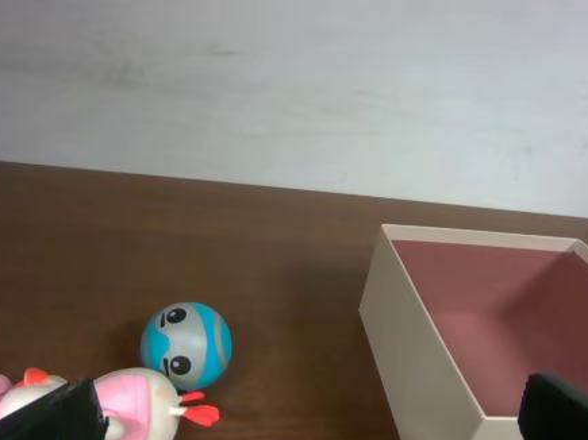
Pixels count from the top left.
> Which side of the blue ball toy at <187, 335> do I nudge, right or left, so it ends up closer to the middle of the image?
left
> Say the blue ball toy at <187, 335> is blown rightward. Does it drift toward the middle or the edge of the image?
the middle
